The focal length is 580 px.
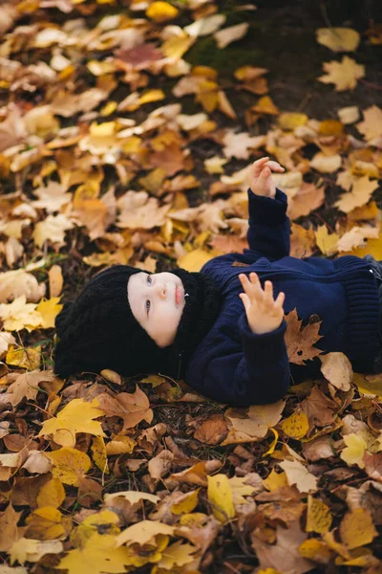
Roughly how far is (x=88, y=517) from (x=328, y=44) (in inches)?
133

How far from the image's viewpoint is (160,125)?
3.95 metres

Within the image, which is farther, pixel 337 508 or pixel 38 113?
pixel 38 113

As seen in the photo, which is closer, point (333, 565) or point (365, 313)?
point (333, 565)

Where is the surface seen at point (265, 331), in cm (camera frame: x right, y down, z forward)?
(27, 16, 212)

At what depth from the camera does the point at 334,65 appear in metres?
3.87

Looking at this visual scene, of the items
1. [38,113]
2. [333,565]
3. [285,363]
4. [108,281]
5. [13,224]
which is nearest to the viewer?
[333,565]

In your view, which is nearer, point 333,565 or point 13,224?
point 333,565

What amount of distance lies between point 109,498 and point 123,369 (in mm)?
635

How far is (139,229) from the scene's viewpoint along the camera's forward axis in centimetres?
344

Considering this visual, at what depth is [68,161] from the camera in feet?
12.8

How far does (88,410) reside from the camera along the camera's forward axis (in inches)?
95.0

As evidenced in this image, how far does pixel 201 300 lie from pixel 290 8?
271cm

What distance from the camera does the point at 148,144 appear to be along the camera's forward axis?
12.8ft

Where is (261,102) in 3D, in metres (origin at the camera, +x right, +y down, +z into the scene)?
(0.47, -1.23, 3.87)

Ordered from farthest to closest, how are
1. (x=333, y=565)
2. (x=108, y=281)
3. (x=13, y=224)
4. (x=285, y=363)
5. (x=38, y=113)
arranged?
(x=38, y=113) > (x=13, y=224) > (x=108, y=281) > (x=285, y=363) > (x=333, y=565)

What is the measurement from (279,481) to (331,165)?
2.04 meters

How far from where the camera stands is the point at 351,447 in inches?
83.6

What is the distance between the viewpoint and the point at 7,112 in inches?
168

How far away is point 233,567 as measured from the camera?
1.88 metres

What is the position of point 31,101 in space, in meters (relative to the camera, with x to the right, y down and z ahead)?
(-1.21, -1.41, 4.43)

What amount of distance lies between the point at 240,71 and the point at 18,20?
2185 mm

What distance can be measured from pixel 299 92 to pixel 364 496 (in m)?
2.78
